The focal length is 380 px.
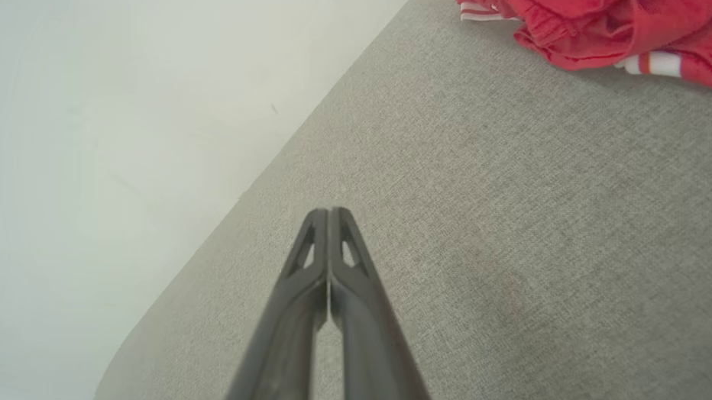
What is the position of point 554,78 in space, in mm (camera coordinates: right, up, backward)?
(110, 68, -211)

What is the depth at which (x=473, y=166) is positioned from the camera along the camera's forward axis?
22.3 centimetres

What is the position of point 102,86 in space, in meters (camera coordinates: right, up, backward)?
(-0.384, 0.173, -0.549)

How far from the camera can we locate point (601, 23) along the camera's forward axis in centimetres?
16.5

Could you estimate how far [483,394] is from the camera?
0.523 ft

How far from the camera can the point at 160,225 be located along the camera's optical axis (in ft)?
2.223

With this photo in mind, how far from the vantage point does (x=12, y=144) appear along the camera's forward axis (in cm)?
56.4

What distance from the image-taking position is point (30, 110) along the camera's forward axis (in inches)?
21.46

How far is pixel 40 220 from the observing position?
24.85 inches

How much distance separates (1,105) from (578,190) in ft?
2.457

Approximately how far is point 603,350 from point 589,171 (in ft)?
0.254

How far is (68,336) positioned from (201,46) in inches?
27.09

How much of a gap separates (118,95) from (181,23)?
0.495 feet

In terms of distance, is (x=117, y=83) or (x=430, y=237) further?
(x=117, y=83)

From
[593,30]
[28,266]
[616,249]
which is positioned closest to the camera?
[616,249]

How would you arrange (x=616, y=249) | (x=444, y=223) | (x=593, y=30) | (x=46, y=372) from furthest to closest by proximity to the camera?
(x=46, y=372) → (x=444, y=223) → (x=593, y=30) → (x=616, y=249)

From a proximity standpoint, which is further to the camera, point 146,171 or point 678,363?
point 146,171

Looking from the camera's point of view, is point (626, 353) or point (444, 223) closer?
point (626, 353)

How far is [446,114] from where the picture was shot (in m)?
0.265

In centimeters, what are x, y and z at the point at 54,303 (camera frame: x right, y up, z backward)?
(-61.4, -21.0, -71.7)

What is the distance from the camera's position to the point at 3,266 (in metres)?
0.661

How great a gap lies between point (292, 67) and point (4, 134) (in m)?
0.468

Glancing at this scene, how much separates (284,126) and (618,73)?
0.513m
